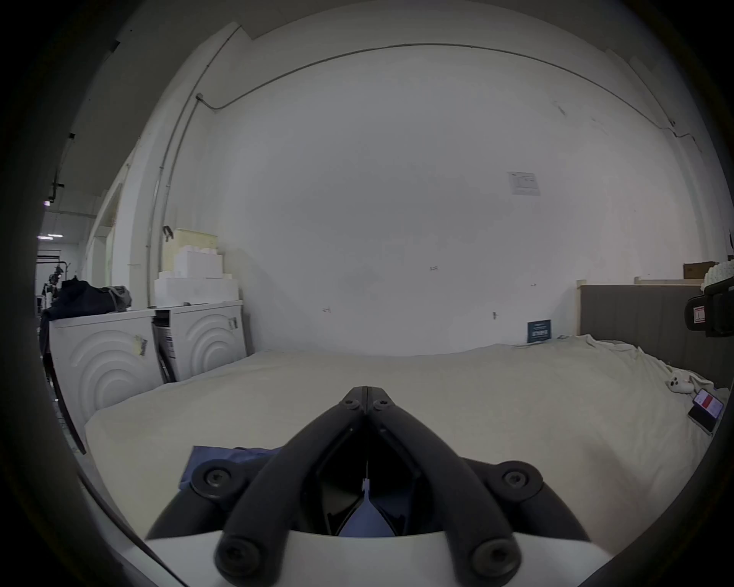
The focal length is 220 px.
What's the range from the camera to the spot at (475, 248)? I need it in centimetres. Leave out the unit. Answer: 110.5
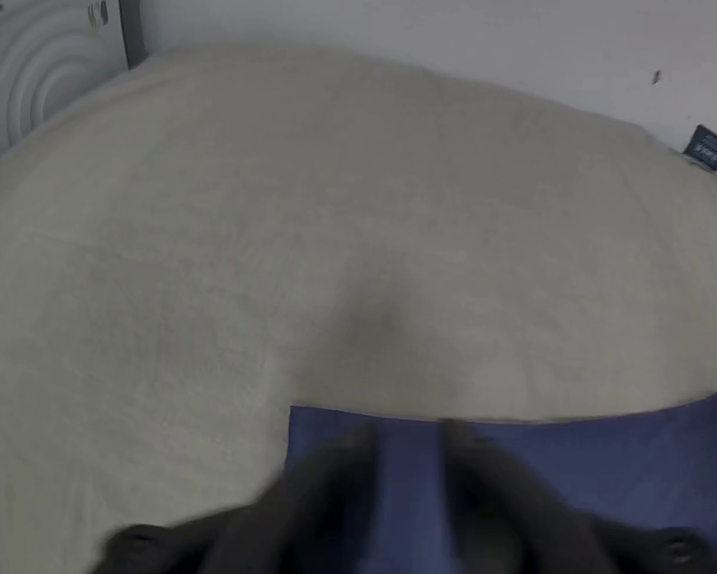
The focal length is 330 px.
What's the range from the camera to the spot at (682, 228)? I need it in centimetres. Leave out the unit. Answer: 33.9
